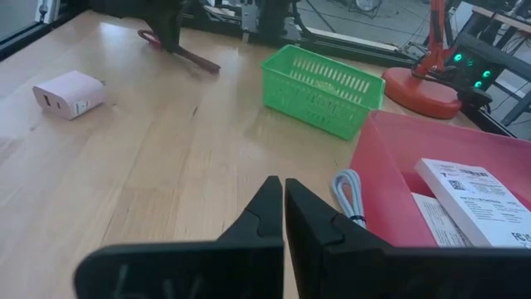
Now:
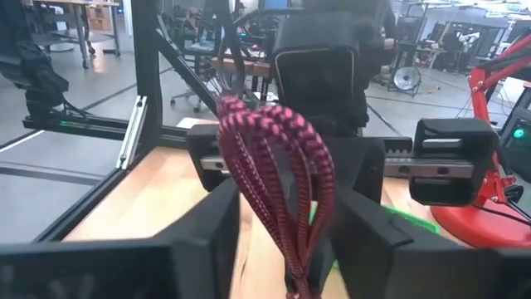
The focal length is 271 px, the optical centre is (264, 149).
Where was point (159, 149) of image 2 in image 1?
[89, 14]
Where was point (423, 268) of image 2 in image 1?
on the gripper
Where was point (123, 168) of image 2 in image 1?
[45, 22]
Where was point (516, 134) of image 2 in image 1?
[455, 58]
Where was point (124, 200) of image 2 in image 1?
[51, 51]
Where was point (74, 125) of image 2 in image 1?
out of view
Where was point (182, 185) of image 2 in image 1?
[122, 45]
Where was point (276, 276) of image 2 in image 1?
[229, 118]
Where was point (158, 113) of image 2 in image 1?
out of view
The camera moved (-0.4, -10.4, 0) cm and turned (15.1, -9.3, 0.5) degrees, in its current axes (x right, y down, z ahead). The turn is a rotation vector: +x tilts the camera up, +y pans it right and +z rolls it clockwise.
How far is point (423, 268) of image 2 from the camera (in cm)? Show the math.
Match in image 1: it moves with the camera, so can't triangulate
Depth by eye: about 5.3 cm
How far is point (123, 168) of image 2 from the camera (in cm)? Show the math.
Match in image 1: (45, 22)
Lens distortion: small
Without the rotation = (45, 22) rotated by (-15.1, 9.3, -0.5) degrees = (122, 111)
Disparity in y = 111 - 168 = -57 px
Pixels from centre = 111 - 149 = -38 px
Depth = (focal length * move down - pixels from centre * move ahead) / disparity = (271 * (-10.4) - (-38) * 0) / (-57) = (-2818.4 - 0) / (-57) = -2818.4 / (-57) = 49.4 cm
